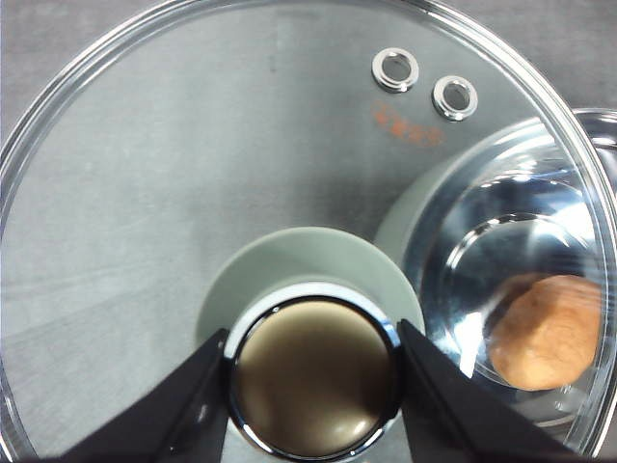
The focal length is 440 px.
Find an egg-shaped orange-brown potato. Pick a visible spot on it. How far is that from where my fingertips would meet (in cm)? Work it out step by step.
Where the fingertips would meet: pixel (319, 337), depth ≈ 12.3 cm
Egg-shaped orange-brown potato: pixel (547, 331), depth ≈ 29.1 cm
Ahead = object depth − fingertip depth = 29.1 − 12.3 = 16.8 cm
Right of the fingertips ≈ 15.2 cm
Down from the fingertips ≈ 3.6 cm
Total distance = √(ahead² + right² + down²) = √(16.8² + 15.2² + 3.6²) = 22.9 cm
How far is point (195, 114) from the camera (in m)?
0.41
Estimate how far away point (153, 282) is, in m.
0.40
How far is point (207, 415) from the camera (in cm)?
9.3
